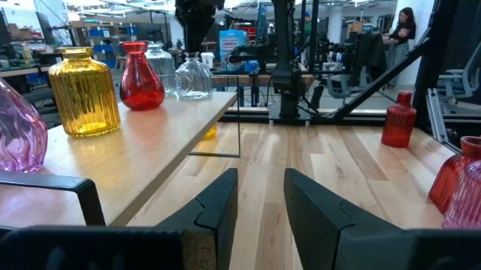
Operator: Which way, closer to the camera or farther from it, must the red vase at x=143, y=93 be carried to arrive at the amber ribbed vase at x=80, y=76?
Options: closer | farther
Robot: closer
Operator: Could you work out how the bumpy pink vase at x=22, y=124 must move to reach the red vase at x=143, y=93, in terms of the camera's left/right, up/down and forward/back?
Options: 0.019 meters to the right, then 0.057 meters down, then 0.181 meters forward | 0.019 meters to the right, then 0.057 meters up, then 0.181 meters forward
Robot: 0.019 meters to the right, then 0.057 meters up, then 0.181 meters forward
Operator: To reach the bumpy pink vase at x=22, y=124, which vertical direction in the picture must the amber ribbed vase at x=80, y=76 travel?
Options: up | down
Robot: down
